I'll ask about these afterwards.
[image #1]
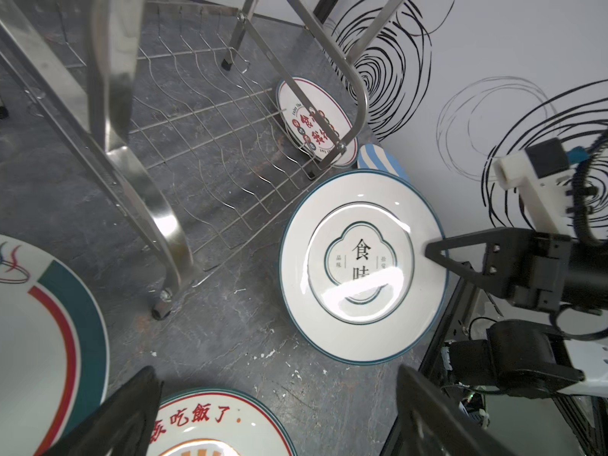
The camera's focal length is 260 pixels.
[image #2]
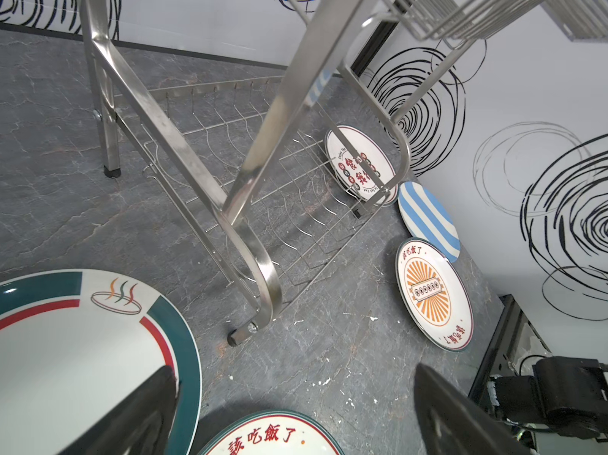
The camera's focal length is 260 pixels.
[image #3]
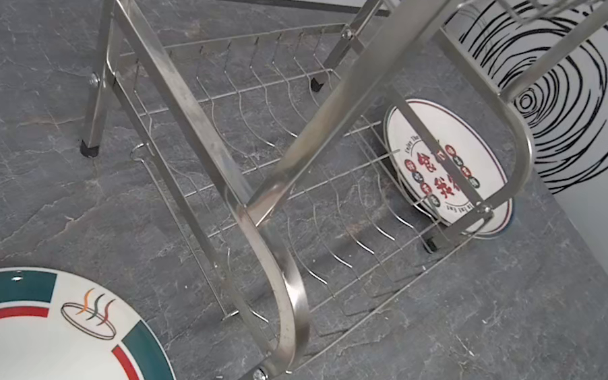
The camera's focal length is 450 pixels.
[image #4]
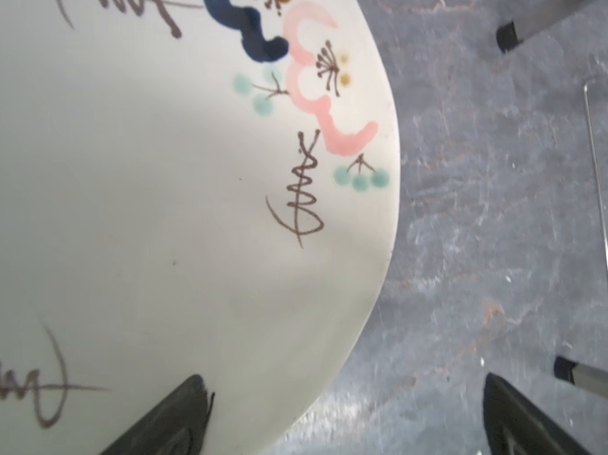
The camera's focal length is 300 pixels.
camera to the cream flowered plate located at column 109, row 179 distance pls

About 4.0 inches.

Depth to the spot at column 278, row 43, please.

About 4.5 inches.

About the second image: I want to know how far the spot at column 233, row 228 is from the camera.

About 6.5 inches.

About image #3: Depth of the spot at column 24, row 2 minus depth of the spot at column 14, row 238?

About 4.6 inches.

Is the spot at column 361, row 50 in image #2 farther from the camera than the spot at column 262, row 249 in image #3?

Yes.

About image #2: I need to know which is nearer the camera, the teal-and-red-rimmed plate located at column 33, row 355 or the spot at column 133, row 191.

The teal-and-red-rimmed plate located at column 33, row 355.

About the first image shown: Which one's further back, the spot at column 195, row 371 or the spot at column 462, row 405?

The spot at column 462, row 405.

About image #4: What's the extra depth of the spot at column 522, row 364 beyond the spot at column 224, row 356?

About 3.0 inches.

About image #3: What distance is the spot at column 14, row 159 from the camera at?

About 13.1 inches.

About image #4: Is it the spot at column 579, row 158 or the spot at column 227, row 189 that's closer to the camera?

The spot at column 227, row 189.

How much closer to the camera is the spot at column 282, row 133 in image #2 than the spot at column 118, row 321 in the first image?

3.5 inches.

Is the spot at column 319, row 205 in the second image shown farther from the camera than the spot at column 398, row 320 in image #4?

Yes.

